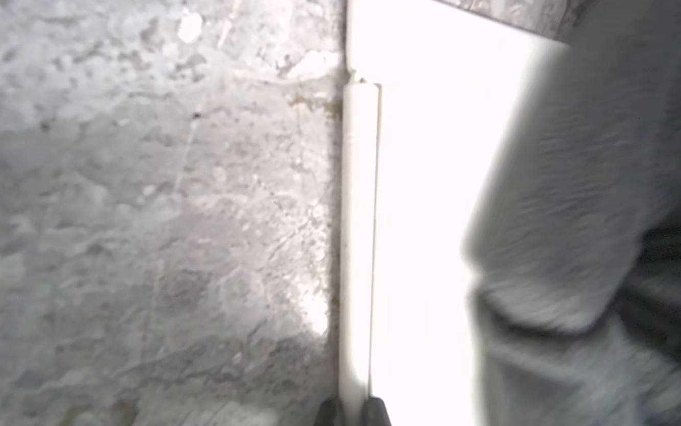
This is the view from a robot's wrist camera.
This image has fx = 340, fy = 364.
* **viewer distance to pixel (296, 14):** 2.8 in
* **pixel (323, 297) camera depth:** 3.2 in
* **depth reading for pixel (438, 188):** 3.5 in
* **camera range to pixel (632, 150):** 3.6 in
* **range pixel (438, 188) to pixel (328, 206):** 1.2 in
